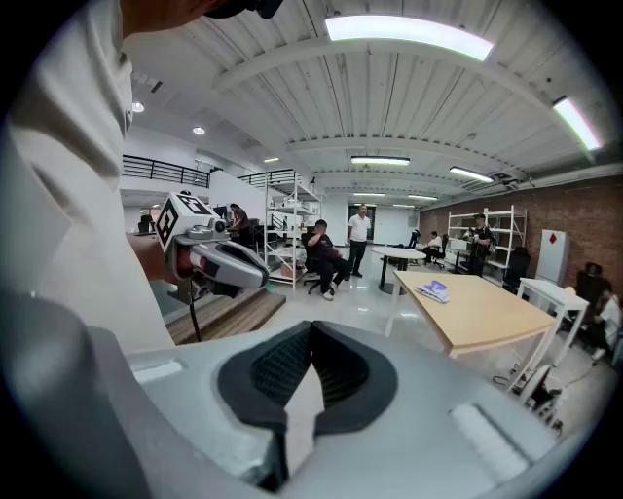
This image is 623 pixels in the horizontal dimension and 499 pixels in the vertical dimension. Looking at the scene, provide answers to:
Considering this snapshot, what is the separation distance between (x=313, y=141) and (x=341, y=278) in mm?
2836

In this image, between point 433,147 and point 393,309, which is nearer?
point 393,309

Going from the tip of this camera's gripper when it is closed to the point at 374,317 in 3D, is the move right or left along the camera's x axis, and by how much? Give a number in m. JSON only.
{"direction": "right", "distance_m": 0.879}

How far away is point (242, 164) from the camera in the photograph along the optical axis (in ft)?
26.810

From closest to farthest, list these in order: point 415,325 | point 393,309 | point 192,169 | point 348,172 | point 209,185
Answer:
point 393,309 → point 415,325 → point 348,172 → point 192,169 → point 209,185

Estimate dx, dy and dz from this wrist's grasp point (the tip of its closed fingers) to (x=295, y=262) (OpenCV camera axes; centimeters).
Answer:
(-31.1, 23.2, 254.5)

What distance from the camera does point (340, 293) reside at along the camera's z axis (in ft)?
8.485

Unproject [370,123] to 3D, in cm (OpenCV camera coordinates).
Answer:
(97.0, -208.8, 193.3)

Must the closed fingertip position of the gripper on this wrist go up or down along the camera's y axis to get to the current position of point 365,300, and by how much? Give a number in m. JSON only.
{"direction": "down", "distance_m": 0.861}

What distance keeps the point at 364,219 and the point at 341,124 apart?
6.910 ft

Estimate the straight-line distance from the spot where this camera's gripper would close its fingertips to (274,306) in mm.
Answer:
2026

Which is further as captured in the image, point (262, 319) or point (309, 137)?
point (309, 137)

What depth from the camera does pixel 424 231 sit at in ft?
19.038

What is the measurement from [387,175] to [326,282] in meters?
4.007

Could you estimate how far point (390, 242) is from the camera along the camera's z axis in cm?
627.6

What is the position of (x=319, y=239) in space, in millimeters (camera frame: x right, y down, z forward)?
(124, -140, 2593)

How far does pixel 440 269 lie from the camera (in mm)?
4105

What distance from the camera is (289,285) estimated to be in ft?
9.322

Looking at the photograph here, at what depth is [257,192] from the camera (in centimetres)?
689.8

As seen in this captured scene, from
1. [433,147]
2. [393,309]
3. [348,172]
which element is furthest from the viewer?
[348,172]

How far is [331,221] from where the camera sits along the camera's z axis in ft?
21.694

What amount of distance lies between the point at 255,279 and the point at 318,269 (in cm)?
226.3

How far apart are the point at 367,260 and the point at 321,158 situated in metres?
3.702

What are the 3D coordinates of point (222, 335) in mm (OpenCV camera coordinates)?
(-947, 930, 1251)

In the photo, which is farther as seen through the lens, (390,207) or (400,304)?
(390,207)

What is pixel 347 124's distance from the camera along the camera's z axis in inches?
82.57

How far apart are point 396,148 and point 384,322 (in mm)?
3052
